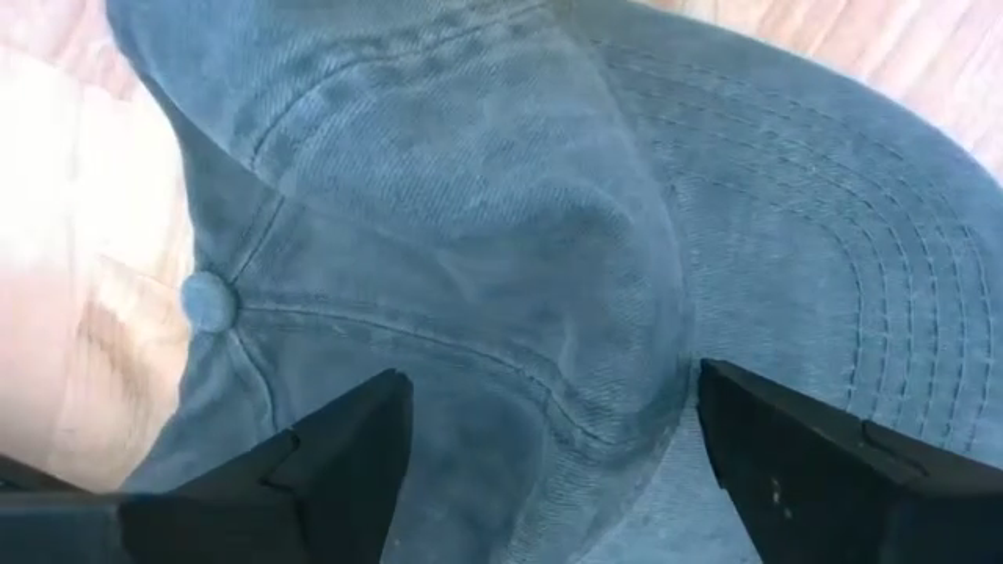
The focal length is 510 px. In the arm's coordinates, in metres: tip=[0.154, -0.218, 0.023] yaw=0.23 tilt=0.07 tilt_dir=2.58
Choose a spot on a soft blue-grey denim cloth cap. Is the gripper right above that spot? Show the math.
Soft blue-grey denim cloth cap: at (519, 267)
Where the gripper would land: (551, 361)
Offset right in the picture ≈ -0.007 m
Offset up in the picture ≈ 0.021 m
Picture right, in the arm's axes = (cos(yaw), sin(yaw)) = (cos(0.23), sin(0.23)) = (0.974, 0.228)
Picture up, in the arm's axes = (-sin(yaw), cos(yaw)) = (-0.228, 0.974)
Move = offset right × picture right + offset up × picture up = -0.007 × (0.974, 0.228) + 0.021 × (-0.228, 0.974) = (-0.012, 0.019) m
Goal = tip + move = (0.154, -0.218) + (-0.012, 0.019) = (0.142, -0.199) m
Distance to move = √((-0.012)² + 0.019²) = 0.022 m
Lined up (within 0.02 m)? 0.022 ≥ 0.02, so no
